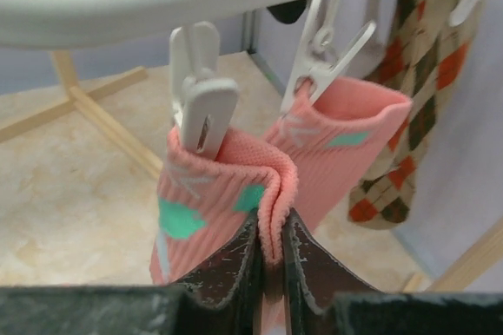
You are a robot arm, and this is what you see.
fingertip approach offset of the white clip at x=314, y=68 - 4.5 cm
the sock at x=212, y=192 left/right of gripper - left
the white clip at x=314, y=68 left-right relation to gripper - right
lens-to-sock at x=212, y=192 distance - 13.5 cm
